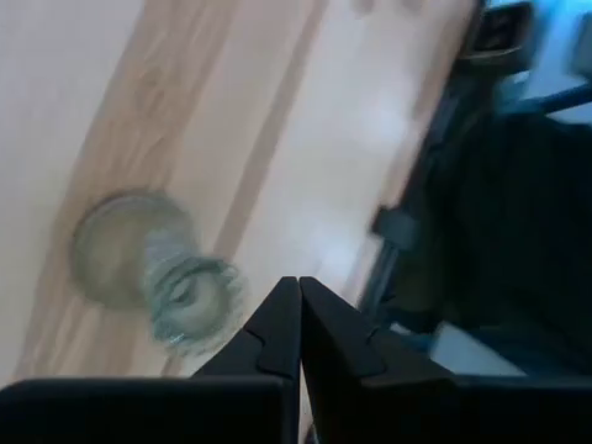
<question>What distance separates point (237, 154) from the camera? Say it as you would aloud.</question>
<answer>twenty-five centimetres</answer>
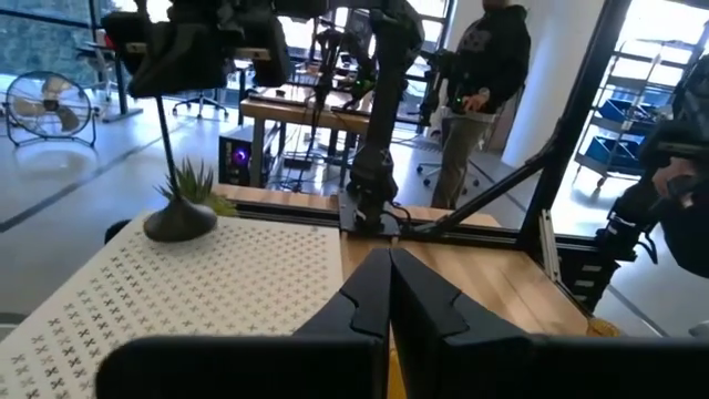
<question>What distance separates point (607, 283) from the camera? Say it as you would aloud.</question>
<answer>eighty-eight centimetres</answer>
